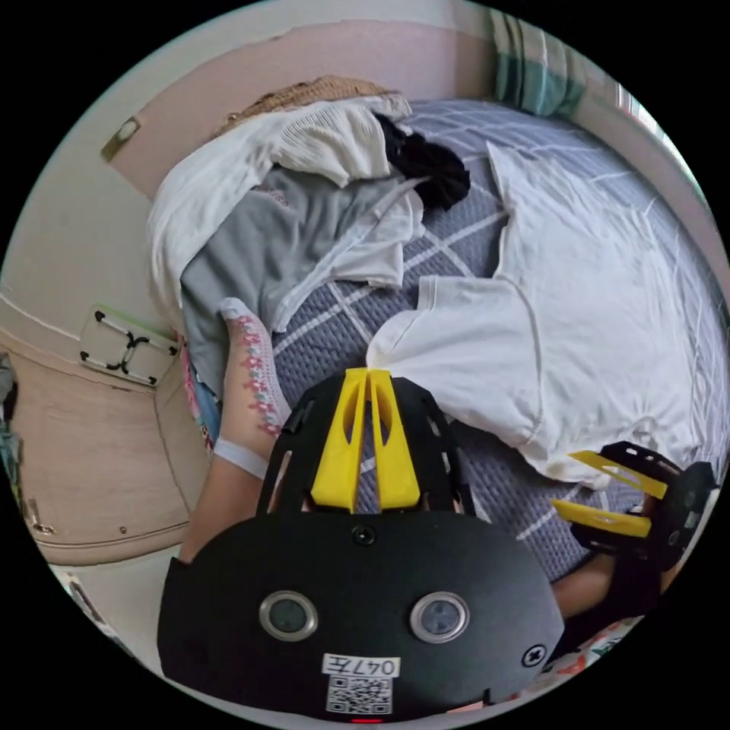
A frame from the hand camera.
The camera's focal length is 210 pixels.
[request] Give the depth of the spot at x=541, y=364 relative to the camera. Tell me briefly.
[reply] The spot at x=541, y=364 sits 22.4 centimeters from the camera.
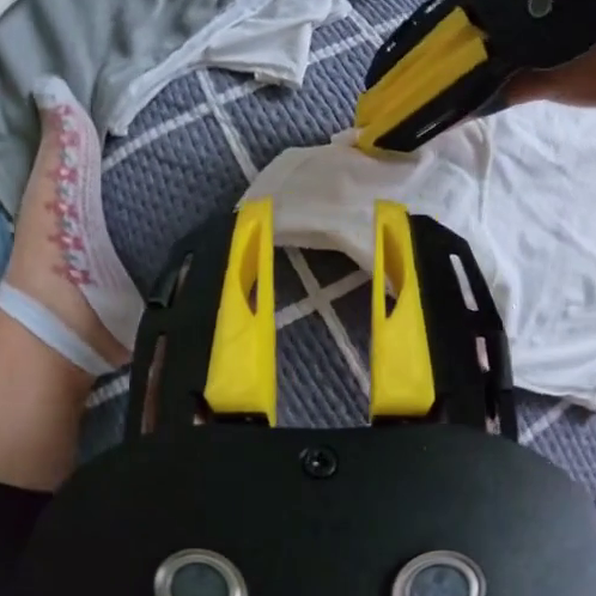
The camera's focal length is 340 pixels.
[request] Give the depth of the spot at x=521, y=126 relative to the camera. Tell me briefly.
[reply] The spot at x=521, y=126 sits 24.8 centimeters from the camera.
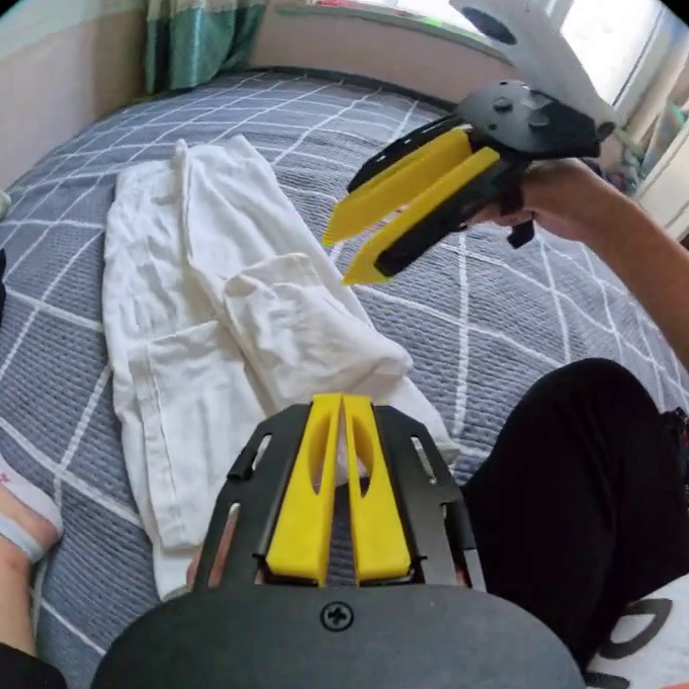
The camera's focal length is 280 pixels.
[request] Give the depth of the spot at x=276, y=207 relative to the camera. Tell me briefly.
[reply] The spot at x=276, y=207 sits 42.9 centimeters from the camera.
